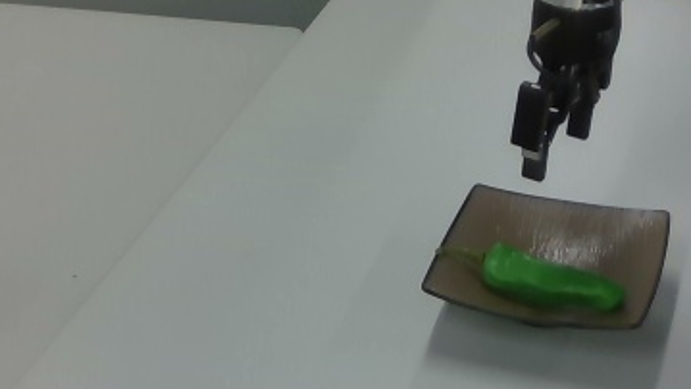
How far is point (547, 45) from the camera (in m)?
1.033
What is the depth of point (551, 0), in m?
1.000
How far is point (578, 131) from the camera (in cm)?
115.7
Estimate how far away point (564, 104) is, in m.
1.061
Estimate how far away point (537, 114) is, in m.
1.036
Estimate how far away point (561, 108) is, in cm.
106.2
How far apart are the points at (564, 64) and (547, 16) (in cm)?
4.6
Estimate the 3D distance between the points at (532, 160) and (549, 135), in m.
0.030
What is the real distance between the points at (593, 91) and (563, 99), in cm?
5.7
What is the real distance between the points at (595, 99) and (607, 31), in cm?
11.7
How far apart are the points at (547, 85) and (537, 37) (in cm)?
4.4
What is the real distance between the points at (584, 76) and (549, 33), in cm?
7.3
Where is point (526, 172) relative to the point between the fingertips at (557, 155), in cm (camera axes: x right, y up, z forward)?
-3.8, -2.1, -3.8
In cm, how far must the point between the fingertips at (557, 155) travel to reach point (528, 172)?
5.8
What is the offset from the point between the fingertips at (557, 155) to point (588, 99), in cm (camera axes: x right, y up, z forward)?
2.9, 5.4, -0.2
